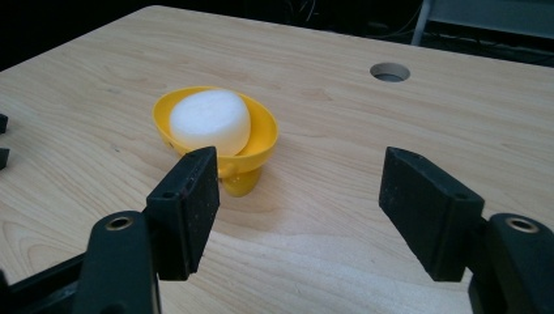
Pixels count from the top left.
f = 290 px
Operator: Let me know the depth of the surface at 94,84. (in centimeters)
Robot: 40.5 cm
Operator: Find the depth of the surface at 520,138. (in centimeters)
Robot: 27.1 cm
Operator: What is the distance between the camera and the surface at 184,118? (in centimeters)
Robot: 22.6 cm
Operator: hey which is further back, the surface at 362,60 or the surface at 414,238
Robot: the surface at 362,60
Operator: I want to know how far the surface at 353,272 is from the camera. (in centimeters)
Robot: 19.5 cm
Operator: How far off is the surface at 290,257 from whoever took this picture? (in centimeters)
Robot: 20.6 cm
